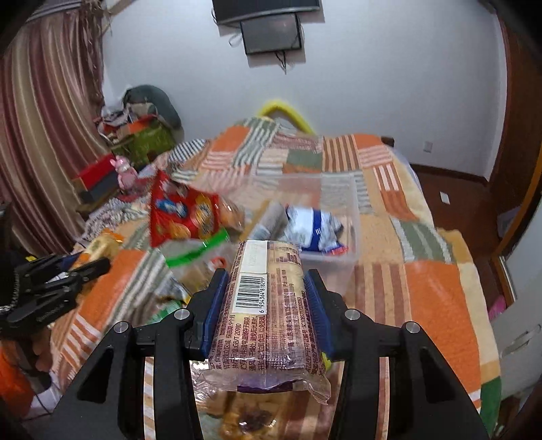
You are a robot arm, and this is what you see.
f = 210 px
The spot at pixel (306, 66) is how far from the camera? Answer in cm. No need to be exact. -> 111 cm
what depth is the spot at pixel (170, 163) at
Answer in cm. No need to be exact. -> 105 cm
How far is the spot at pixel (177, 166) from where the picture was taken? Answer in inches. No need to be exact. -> 40 in
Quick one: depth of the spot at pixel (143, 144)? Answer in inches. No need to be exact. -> 53 in
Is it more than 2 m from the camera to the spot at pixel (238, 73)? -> nope
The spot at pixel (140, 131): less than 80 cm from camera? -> nope
